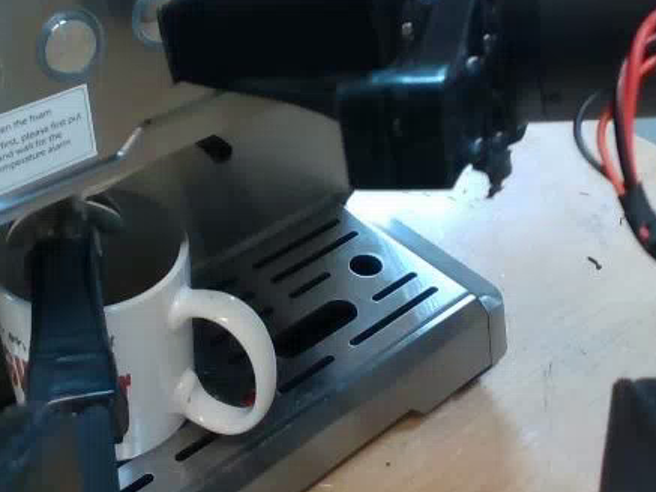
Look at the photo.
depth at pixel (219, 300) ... 36.3 cm.
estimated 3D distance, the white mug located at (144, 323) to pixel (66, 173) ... 10.4 cm.
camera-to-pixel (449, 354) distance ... 48.5 cm.
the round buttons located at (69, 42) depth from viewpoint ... 24.3 cm.
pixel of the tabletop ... (527, 458)
